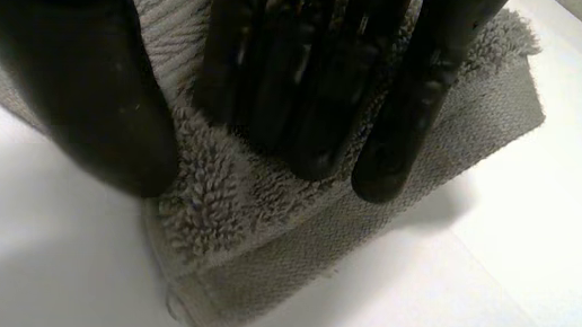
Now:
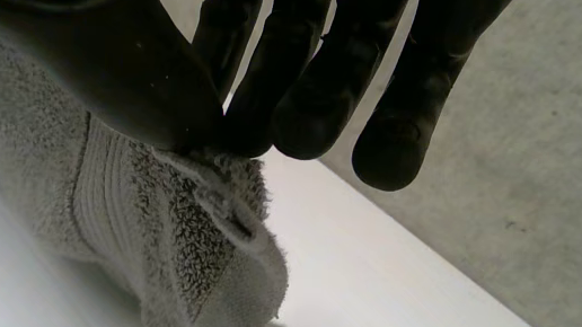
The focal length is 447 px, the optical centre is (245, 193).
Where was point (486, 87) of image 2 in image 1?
out of view
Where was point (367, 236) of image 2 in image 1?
[541, 14]
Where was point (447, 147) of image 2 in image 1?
out of view
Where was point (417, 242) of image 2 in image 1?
out of view
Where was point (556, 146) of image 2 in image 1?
out of view
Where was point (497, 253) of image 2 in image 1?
out of view
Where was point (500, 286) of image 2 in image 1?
out of view
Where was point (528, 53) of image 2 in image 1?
out of view
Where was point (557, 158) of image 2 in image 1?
out of view
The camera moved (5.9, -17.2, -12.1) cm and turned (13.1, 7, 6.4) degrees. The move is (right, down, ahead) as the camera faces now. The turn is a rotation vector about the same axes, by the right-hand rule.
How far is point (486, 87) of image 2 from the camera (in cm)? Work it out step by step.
Match in image 1: out of view, so can't triangulate
Depth by eye ~ 62.7 cm
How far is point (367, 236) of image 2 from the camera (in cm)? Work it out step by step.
Match in image 1: (541, 14)
Lens distortion: small
Without the rotation = (541, 14) rotated by (-13.1, -7, -6.4) degrees = (439, 107)
Disparity in y = 107 - 236 = -129 px
Pixels from centre = 107 - 193 = -86 px
Depth = (focal length * move down - pixels from centre * move ahead) / disparity = (447 * (-17.2) - (-86) * (-12.1)) / (-129) = (-7688.4 - 1040.6) / (-129) = -8729 / (-129) = 67.7 cm
